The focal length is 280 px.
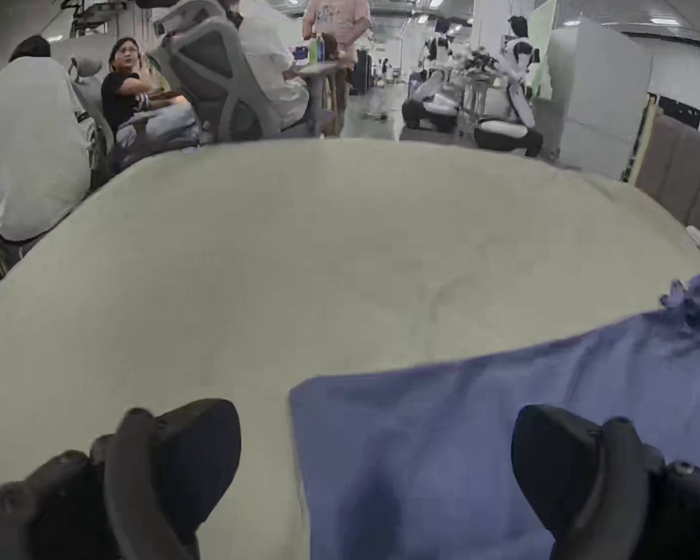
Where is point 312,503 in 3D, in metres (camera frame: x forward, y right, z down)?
(0.142, -0.027, 0.140)

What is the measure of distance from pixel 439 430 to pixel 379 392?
53 millimetres

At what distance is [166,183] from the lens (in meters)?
0.584

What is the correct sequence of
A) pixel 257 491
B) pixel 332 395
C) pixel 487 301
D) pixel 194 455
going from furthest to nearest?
pixel 487 301, pixel 332 395, pixel 257 491, pixel 194 455

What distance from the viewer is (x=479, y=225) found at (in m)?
0.398

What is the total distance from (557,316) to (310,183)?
460 mm

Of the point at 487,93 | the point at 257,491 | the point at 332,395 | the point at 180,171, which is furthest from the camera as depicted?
the point at 487,93

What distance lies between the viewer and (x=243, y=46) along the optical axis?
0.625 metres

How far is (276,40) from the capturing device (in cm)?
67.5

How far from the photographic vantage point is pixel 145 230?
1.343 feet

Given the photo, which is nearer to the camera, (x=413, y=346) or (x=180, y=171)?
(x=413, y=346)

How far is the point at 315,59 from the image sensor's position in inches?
55.04

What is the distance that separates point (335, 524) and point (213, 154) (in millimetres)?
911

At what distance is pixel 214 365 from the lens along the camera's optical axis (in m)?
0.222

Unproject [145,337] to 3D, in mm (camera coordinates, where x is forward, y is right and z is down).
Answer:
(241, -212, 59)

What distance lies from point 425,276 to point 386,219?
0.439ft

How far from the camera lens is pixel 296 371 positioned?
0.220m

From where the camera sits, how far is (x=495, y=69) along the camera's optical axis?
6.407 ft

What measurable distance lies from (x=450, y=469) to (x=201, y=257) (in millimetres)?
359

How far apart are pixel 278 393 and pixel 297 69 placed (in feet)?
3.775

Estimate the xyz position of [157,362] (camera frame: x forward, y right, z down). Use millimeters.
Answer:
(220, -182, 76)

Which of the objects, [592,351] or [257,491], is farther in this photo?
[592,351]

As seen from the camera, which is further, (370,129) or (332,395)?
(370,129)
